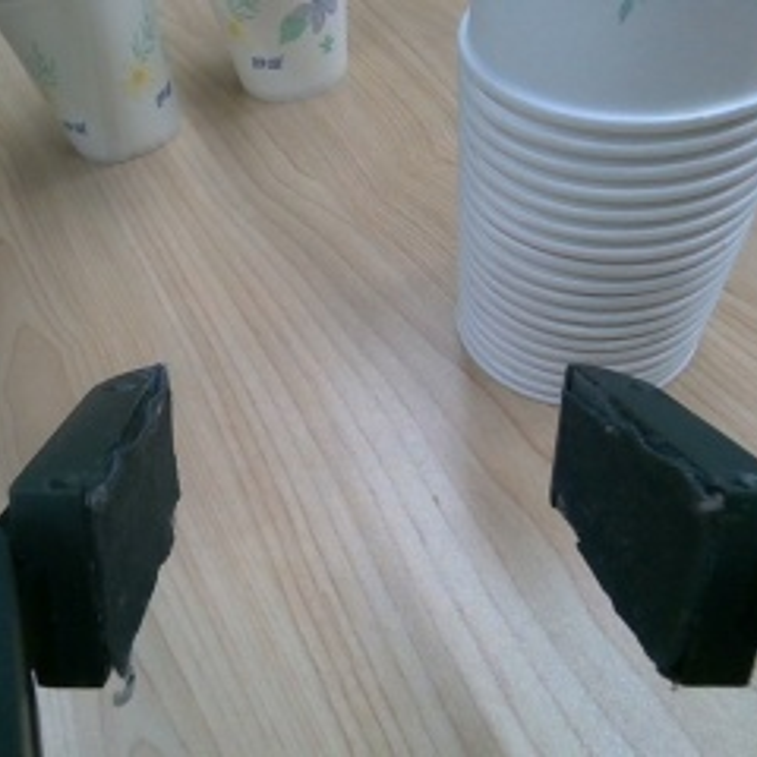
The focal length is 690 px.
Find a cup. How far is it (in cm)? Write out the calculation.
Location: (285, 36)
Edges: (231, 50), (345, 50)
Span in the image = 345 − 231 = 114 px
Real span ≈ 5.2 cm
Depth = focal length × real span ÷ span in the image = 690 × 5.2 ÷ 114 = 31.5 cm
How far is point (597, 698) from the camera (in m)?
0.153
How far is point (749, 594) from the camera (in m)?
0.068
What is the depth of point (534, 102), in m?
0.132
